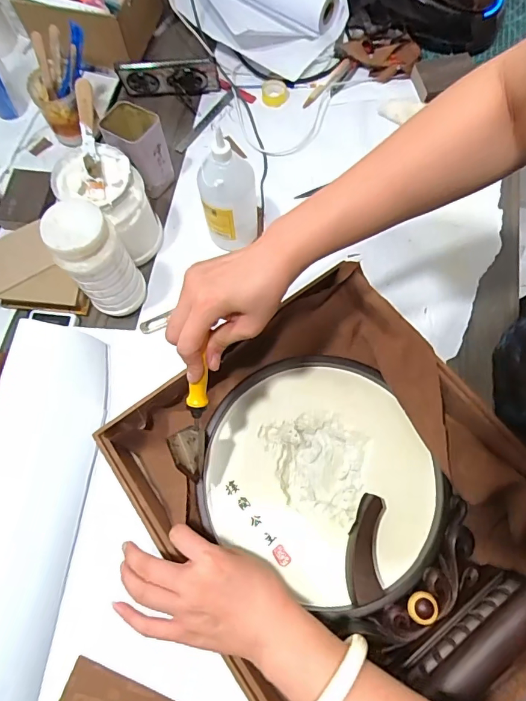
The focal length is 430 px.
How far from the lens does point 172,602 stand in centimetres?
35.3

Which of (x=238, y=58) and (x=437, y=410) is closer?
(x=437, y=410)

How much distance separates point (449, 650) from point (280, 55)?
3.460 feet

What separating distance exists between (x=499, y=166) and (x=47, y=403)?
61.0 cm

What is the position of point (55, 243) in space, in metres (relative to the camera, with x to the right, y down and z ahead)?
(-0.235, -0.121, 0.483)

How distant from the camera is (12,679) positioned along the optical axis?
1.677 feet

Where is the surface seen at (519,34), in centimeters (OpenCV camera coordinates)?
(57.7, -71.1, 96.2)

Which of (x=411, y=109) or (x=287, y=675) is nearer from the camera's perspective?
(x=287, y=675)

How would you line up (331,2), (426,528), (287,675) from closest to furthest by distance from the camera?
(287,675)
(426,528)
(331,2)

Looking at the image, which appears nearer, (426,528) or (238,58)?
(426,528)

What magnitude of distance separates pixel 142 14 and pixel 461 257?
0.79 m

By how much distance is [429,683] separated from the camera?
1.292 feet

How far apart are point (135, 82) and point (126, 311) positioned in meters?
0.49

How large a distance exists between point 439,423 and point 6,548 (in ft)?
1.89

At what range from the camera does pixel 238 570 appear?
367 millimetres

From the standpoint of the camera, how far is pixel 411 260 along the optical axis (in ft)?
2.16

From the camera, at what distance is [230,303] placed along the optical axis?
0.36 m

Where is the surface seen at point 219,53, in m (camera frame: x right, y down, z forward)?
(-0.090, -0.613, 0.881)

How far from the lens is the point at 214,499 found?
0.49 meters

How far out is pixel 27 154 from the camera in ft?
2.56

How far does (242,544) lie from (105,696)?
0.807 ft

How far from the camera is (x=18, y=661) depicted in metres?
0.52

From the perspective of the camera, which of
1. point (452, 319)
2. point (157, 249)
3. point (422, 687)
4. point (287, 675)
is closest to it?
point (287, 675)
